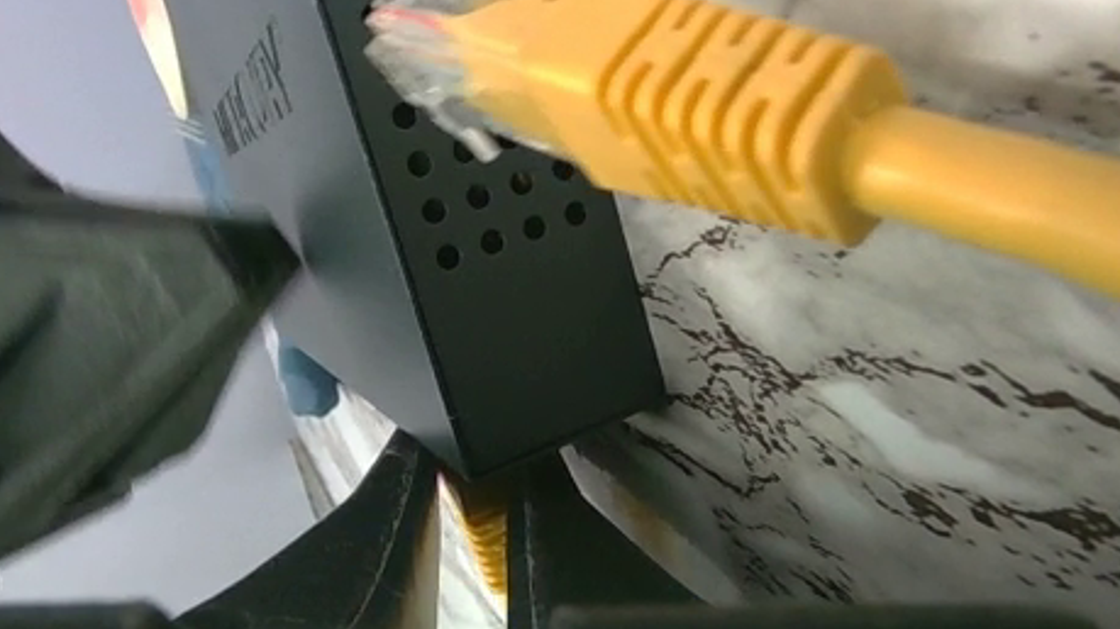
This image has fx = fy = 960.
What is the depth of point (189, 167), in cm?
62.0
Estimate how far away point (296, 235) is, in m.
0.150
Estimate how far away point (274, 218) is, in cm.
16.2
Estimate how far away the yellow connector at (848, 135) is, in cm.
4.9
